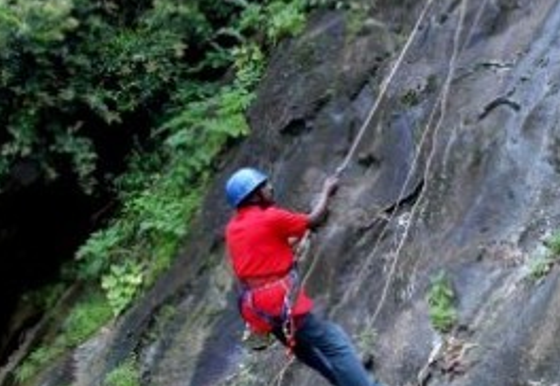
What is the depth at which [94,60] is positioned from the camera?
9878 mm

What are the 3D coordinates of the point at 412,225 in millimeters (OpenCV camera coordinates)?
(960, 238, 6424)

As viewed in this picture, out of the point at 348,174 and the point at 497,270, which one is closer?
the point at 497,270

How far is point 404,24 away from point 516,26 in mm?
1788

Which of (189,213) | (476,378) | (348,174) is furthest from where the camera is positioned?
(189,213)

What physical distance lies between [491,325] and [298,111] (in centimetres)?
409

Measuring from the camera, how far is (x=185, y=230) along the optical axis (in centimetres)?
892

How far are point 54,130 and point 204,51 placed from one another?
185 cm

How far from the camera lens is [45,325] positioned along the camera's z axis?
9.91m

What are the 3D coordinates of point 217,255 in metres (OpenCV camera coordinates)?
(-0.55, 0.56, 8.37)

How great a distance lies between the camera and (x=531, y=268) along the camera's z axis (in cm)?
504

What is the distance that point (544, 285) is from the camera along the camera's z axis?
4809 mm

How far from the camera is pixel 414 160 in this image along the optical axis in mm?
6910

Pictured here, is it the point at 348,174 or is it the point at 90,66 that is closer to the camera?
the point at 348,174

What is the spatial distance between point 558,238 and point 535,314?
1.77ft

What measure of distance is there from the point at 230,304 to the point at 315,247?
107 centimetres

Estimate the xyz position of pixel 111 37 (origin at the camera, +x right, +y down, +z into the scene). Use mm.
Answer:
(-1803, -1700, 9983)

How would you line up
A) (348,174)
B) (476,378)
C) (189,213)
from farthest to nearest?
(189,213), (348,174), (476,378)

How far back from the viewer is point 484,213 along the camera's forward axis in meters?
5.72

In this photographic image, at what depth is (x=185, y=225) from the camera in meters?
8.95

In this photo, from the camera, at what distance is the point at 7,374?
9.83m

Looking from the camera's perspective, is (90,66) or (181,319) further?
(90,66)

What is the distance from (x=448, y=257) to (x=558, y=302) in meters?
1.29
